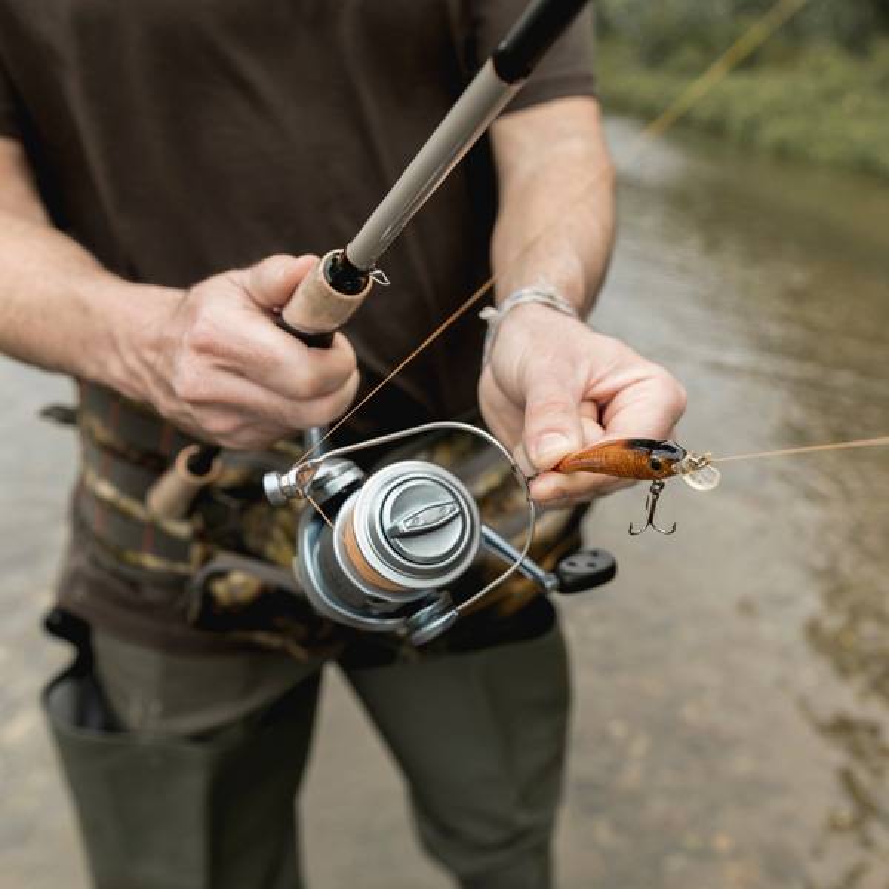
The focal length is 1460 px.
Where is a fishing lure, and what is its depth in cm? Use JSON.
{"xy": [645, 468], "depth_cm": 59.1}
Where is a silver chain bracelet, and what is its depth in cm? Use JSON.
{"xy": [513, 303], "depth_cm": 75.5}
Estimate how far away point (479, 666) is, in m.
0.906
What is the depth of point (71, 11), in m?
0.741
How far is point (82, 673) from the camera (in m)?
0.908
